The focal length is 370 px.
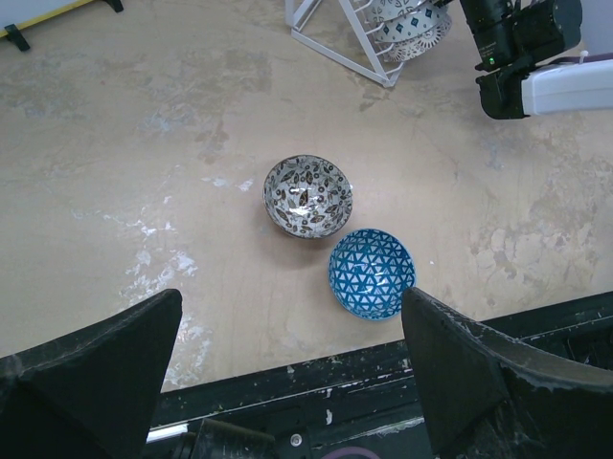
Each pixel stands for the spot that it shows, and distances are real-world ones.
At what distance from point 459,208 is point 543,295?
0.19m

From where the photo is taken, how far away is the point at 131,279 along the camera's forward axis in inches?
17.95

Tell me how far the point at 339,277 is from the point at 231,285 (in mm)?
143

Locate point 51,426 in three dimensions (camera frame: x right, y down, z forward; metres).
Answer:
(-0.053, 0.039, 0.075)

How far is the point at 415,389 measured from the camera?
48.8cm

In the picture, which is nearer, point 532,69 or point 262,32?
point 532,69

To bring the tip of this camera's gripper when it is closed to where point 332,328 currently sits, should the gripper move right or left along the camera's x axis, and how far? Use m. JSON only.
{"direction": "right", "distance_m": 0.037}

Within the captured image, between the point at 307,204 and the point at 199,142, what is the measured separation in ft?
0.59

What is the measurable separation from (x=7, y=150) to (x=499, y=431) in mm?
600

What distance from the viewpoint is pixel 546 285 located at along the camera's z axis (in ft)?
1.93

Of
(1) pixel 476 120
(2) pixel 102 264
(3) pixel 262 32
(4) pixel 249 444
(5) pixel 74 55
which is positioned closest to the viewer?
(4) pixel 249 444

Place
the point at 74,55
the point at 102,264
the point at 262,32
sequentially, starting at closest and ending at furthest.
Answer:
the point at 102,264
the point at 74,55
the point at 262,32

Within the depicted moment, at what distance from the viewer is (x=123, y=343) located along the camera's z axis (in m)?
0.10

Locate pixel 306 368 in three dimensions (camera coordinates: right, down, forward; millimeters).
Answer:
(-7, 172, 470)

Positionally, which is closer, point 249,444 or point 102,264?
point 249,444

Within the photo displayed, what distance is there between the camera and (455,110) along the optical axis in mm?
660

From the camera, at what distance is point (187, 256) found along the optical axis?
47.9 cm

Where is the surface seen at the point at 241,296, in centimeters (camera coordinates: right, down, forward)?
(-8.9, 8.3, 47.9)

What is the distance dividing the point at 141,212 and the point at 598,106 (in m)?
0.58

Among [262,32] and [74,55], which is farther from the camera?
[262,32]

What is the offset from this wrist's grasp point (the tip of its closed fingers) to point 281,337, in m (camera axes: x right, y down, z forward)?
(-0.030, 0.108, 0.327)

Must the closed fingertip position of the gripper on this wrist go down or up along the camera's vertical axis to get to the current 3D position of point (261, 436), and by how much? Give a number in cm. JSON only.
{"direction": "down", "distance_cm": 15.6}

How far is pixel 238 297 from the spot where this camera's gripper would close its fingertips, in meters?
0.34

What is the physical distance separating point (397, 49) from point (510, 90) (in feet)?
0.60

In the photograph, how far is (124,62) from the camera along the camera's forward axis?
0.55 meters

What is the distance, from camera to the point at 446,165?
61.7 centimetres

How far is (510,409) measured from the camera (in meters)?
0.07
